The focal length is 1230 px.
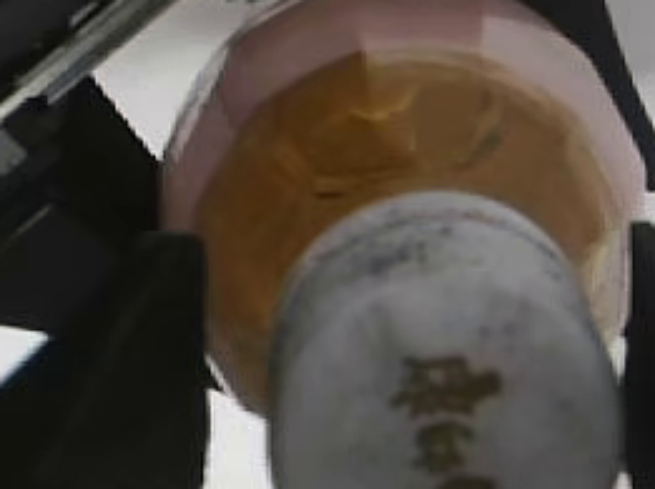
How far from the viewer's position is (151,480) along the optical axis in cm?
10.1

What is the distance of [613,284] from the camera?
0.140m

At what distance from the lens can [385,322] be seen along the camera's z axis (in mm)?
98

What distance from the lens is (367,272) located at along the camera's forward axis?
101 mm

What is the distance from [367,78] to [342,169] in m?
0.011

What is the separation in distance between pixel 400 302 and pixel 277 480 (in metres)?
0.017

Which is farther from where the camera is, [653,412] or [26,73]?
[26,73]

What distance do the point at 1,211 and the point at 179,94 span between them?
15.3cm

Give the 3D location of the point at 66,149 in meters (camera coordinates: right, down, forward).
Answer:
(-0.036, -0.013, 0.173)

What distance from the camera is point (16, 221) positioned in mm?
162

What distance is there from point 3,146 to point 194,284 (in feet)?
0.227

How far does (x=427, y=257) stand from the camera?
0.330ft

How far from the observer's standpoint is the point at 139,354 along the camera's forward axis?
0.317 feet

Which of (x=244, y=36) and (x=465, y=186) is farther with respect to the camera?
(x=244, y=36)

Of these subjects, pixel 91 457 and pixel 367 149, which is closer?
pixel 91 457

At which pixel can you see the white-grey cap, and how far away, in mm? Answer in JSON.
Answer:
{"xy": [437, 425], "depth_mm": 98}

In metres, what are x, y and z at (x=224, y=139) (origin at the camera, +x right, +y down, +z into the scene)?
(-0.011, -0.012, 0.139)

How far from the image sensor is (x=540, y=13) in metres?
0.165
